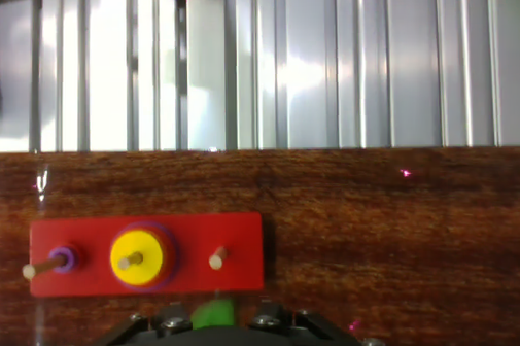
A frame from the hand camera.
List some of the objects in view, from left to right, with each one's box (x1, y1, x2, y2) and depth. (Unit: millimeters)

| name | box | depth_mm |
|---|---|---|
| red wooden peg board | [30, 213, 264, 297] | 346 |
| purple ring | [48, 246, 77, 273] | 335 |
| yellow ring | [110, 230, 165, 286] | 320 |

